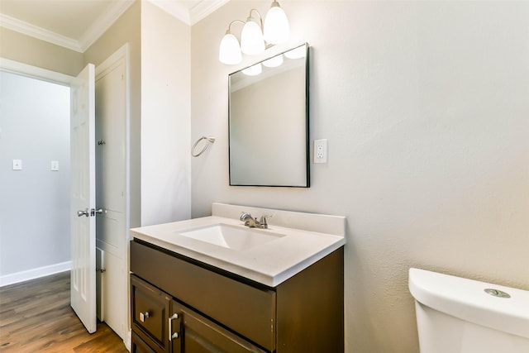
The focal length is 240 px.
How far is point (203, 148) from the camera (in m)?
1.573
